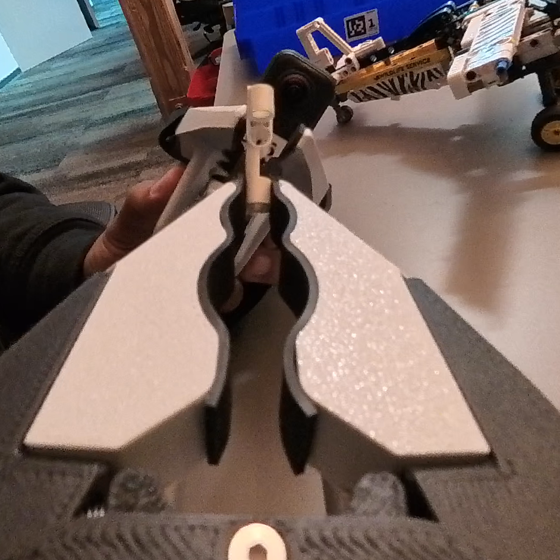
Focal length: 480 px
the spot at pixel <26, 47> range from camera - 4.05 meters
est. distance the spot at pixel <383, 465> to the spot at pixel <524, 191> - 0.29 meters
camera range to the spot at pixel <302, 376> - 0.08 meters
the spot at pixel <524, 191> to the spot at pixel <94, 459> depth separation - 0.24 meters
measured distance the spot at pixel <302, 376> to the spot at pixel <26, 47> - 5.08 meters
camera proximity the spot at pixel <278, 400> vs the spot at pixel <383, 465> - the spot at pixel <383, 465>
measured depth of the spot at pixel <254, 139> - 0.14 meters
